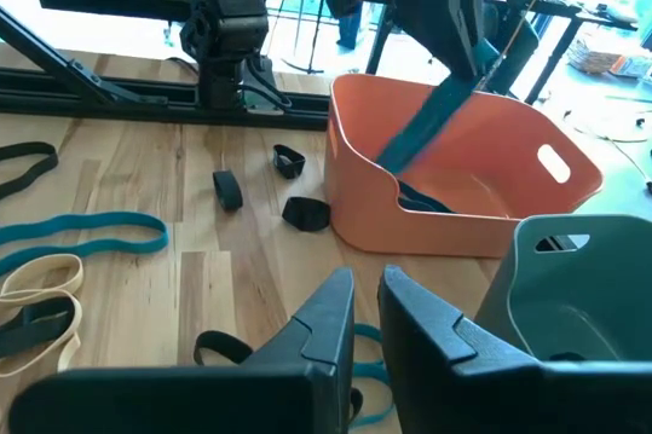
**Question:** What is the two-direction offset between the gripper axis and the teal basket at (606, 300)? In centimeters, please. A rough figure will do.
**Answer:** It's 26 cm to the right and 15 cm down.

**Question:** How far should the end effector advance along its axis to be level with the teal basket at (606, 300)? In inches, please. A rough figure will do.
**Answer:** Close to 9 in.

